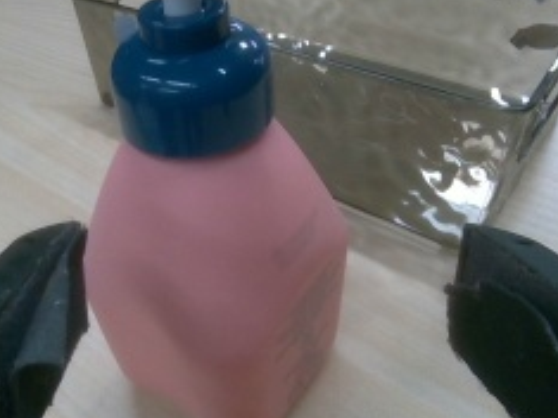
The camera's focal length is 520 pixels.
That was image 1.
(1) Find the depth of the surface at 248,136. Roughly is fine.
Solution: Around 5 in.
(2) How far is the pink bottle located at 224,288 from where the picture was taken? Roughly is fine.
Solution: The camera is 5 in from the pink bottle located at 224,288.
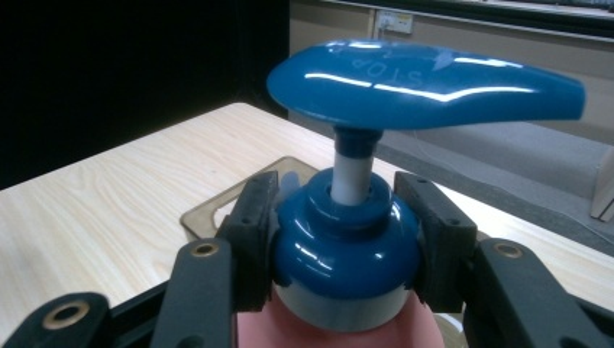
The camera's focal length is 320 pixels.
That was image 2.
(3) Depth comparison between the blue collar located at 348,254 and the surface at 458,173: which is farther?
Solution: That's the surface at 458,173.
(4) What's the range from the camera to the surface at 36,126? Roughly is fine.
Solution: It's about 34 in away.
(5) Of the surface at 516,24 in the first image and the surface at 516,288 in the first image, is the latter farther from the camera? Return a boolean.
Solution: False
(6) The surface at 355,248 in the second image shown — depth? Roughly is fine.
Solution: Roughly 3 in.
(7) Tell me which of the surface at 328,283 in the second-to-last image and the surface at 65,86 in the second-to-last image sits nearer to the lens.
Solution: Looks like the surface at 328,283 in the second-to-last image.
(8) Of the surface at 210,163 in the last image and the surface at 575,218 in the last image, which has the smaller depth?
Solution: The nearer one is the surface at 210,163 in the last image.
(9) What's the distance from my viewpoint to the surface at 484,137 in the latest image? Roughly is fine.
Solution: 75 in.
